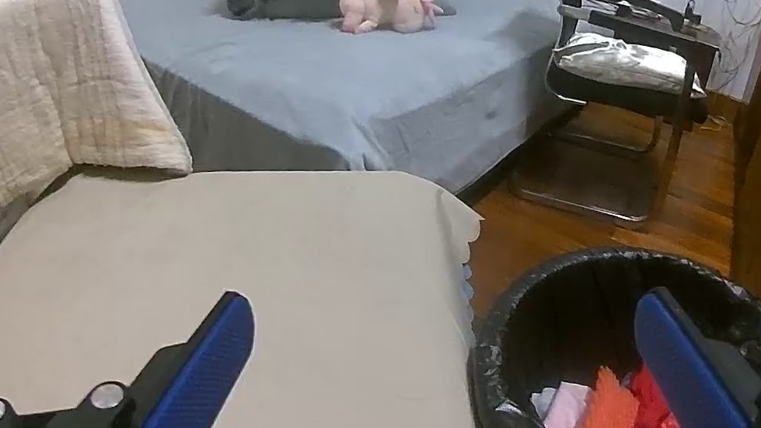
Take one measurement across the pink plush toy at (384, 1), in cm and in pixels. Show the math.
Physical size ≈ 28.4 cm
Opposite edges: (340, 1), (433, 1)
Size in pixels = 433 - 340 = 93 px
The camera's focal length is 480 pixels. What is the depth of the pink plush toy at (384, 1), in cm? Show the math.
Distance = focal length * physical size / size in pixels = 480 * 28.4 / 93 = 146.6 cm
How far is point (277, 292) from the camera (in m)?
0.44
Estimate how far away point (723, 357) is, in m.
0.08
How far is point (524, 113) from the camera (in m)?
1.49
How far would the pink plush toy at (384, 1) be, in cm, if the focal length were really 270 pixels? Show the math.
Distance = focal length * physical size / size in pixels = 270 * 28.4 / 93 = 82.5 cm
